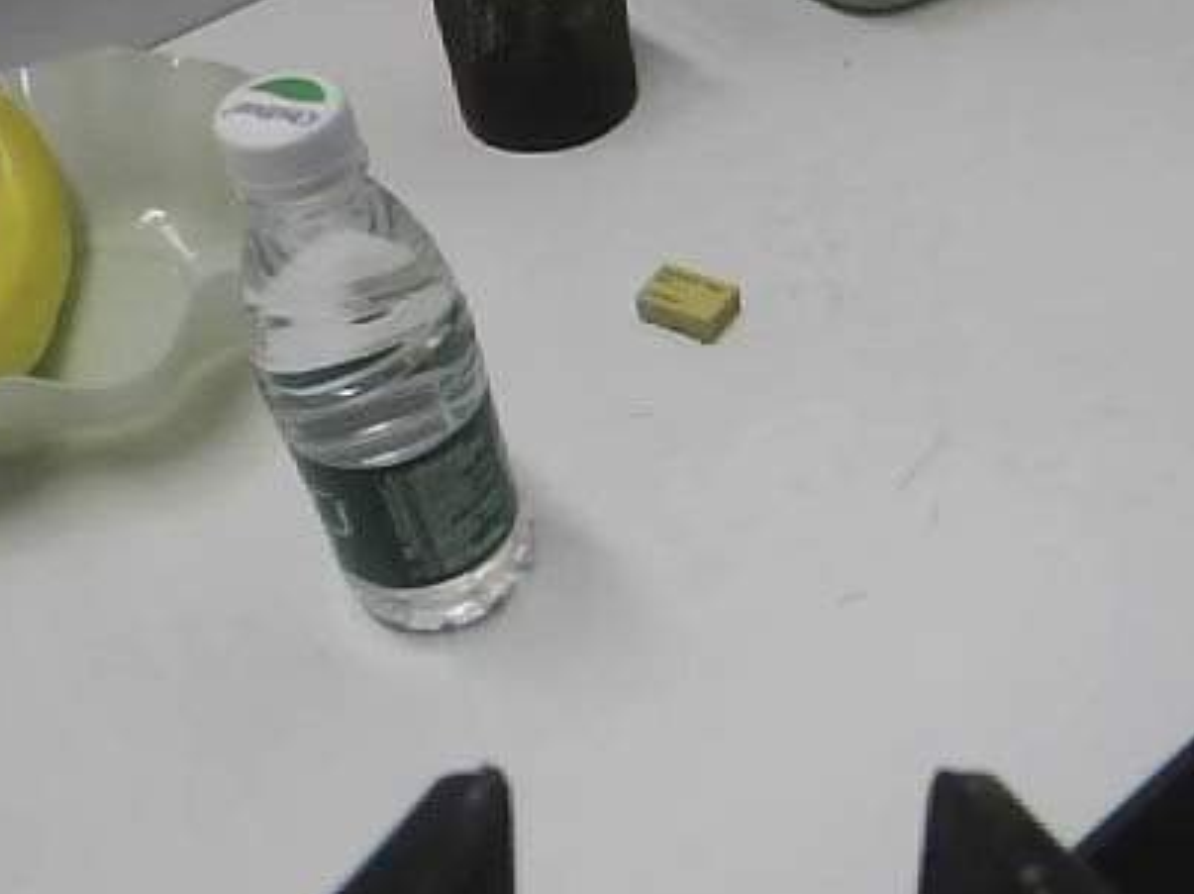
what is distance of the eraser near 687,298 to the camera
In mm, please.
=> Around 520 mm.
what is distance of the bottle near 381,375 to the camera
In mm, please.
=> Around 369 mm.
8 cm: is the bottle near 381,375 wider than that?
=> No.
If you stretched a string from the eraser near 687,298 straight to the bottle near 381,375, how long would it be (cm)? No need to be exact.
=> Around 17 cm.
